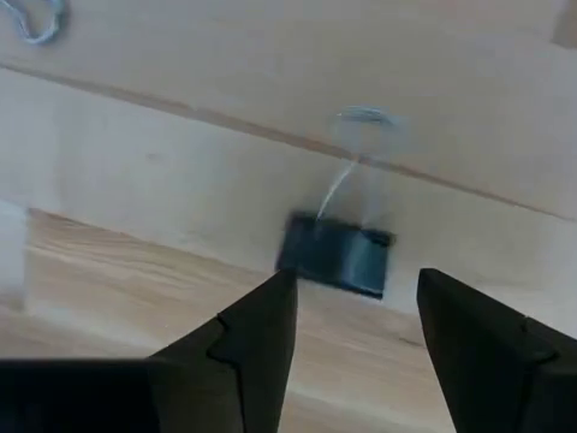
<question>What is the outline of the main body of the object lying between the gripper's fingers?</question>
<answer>Its main body is roughly rectangular.</answer>
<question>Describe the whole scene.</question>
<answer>The camera looks down at a pale wooden surface with visible seams between the boards. A small dark clip with thin metal handles lies on it, just beyond the two black gripper fingers at the bottom. Part of a curved metal object shows in the top left corner.</answer>
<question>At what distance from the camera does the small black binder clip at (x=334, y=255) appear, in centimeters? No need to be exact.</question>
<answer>About 12 cm</answer>
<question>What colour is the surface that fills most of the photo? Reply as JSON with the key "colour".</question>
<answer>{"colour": "light beige"}</answer>
